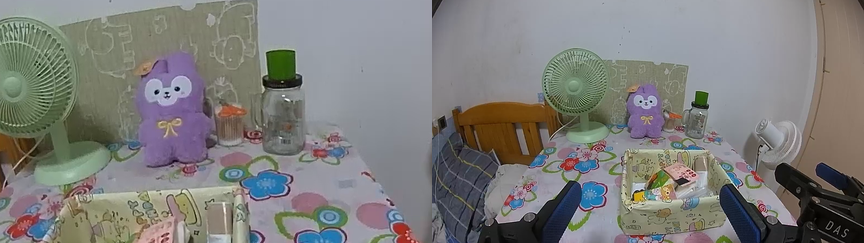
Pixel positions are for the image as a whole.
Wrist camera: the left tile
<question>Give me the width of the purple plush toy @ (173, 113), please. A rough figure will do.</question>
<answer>126 millimetres</answer>
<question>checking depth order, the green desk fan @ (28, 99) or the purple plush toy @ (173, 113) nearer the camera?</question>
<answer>The green desk fan</answer>
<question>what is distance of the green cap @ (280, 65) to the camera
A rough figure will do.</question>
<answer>568 millimetres</answer>
